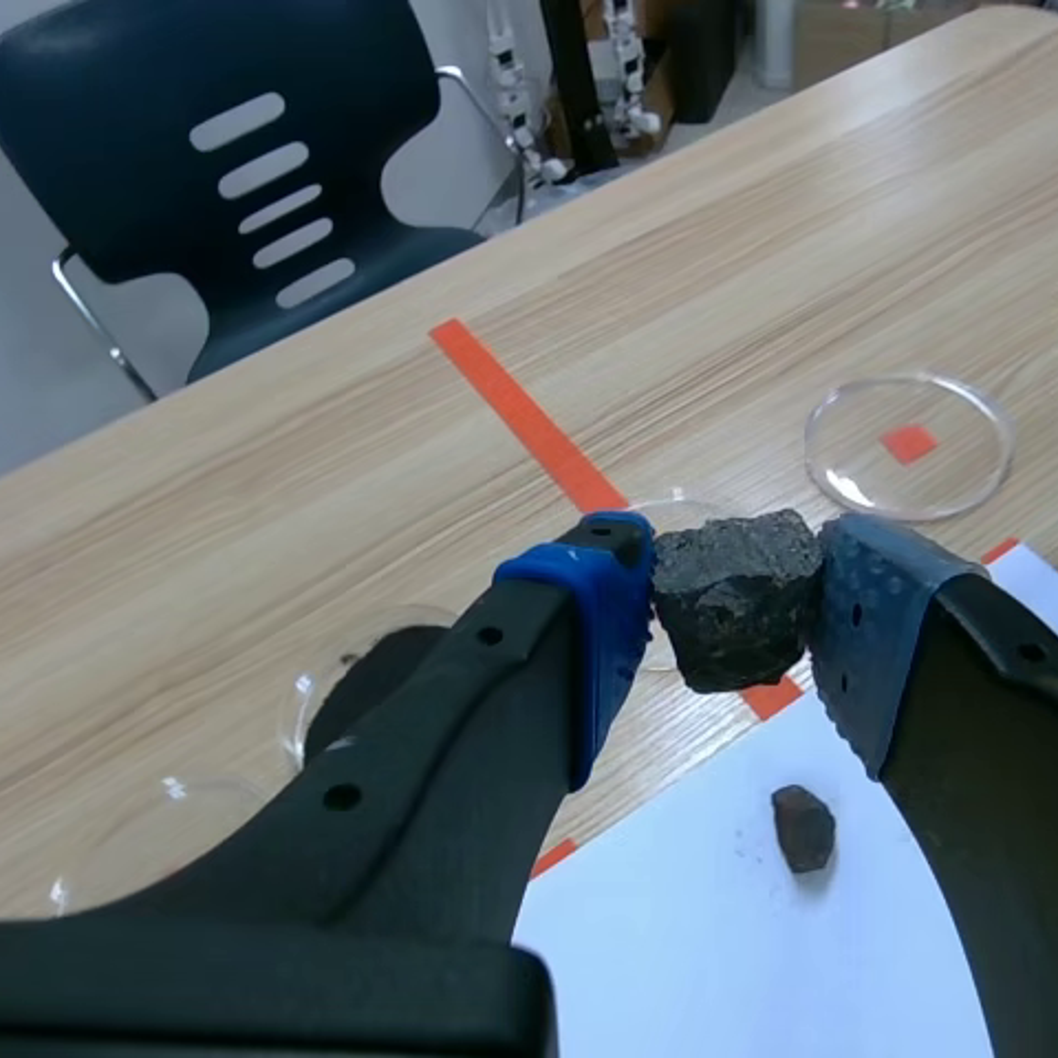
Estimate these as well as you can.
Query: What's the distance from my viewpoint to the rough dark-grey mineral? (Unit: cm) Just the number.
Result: 13
